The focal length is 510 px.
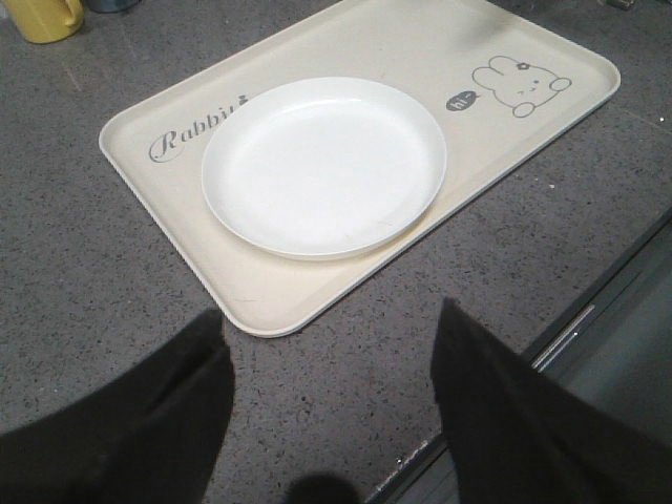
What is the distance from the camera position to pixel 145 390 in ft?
0.26

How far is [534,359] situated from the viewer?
31.0 cm

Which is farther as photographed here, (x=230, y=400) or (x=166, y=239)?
(x=166, y=239)

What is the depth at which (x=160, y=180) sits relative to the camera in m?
0.41

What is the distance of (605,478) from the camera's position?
0.06 metres

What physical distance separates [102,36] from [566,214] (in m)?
0.49

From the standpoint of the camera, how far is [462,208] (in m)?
0.37

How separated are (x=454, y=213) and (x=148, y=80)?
32.0cm

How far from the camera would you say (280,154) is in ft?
1.35

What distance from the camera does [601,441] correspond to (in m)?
0.07

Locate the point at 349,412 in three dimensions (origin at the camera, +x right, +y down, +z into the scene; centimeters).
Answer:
(0.7, 10.3, 29.1)

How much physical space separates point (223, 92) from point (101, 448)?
1.439 ft

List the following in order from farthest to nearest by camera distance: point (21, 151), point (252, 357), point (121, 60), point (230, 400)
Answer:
point (121, 60) → point (21, 151) → point (252, 357) → point (230, 400)

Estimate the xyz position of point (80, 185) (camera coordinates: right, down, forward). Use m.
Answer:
(-0.206, -0.035, 0.417)

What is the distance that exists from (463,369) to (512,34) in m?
0.46

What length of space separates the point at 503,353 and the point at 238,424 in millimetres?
233

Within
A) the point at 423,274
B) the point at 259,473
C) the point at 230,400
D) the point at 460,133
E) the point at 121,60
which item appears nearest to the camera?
the point at 230,400

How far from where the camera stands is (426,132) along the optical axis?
0.40 meters

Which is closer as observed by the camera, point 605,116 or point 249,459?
point 249,459

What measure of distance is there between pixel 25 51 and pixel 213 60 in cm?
21.1

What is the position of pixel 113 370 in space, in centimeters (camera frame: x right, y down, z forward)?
(-13.7, 8.7, 31.8)

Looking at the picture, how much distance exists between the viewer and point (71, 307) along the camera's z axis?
34.8cm
